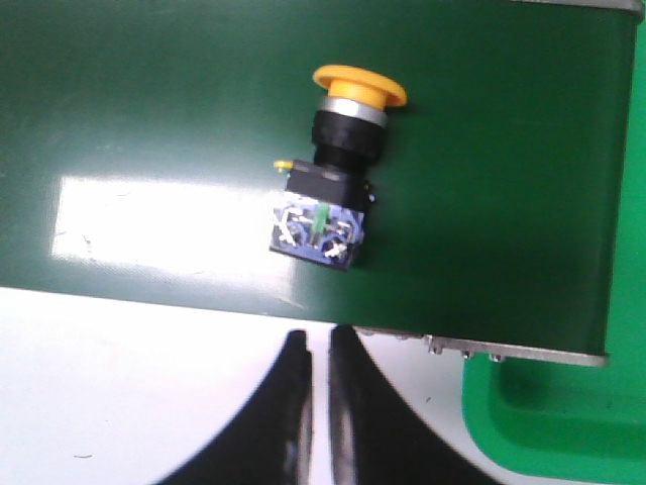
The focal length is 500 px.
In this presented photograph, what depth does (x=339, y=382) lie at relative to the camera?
0.088 meters

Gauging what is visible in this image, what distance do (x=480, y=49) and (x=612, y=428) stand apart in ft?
0.696

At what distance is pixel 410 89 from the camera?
0.717ft

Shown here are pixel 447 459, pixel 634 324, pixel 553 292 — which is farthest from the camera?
pixel 634 324

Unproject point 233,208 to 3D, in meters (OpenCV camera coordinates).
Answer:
(-0.038, -0.010, 0.221)

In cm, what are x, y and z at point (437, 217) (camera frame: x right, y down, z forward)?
(5.1, -0.6, 21.7)

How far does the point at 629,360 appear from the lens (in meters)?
0.279

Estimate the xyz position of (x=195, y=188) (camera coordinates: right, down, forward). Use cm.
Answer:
(-5.5, -1.9, 22.2)

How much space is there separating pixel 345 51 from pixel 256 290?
113mm

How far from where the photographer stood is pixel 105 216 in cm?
22.3

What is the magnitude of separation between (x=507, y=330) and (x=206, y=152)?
0.153 m

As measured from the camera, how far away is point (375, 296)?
0.218 meters

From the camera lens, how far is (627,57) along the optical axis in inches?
8.48

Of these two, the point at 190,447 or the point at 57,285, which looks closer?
the point at 57,285

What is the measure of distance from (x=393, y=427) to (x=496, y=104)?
18.0cm

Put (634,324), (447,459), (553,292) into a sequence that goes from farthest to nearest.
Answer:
(634,324)
(553,292)
(447,459)

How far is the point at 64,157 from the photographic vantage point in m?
0.223

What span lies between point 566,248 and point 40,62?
245mm

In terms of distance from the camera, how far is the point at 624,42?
21.6 cm

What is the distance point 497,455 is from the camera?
0.253 m

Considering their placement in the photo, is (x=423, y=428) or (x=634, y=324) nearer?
(x=423, y=428)

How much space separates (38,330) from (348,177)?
216 millimetres

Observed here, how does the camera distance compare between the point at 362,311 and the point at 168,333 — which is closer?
the point at 362,311
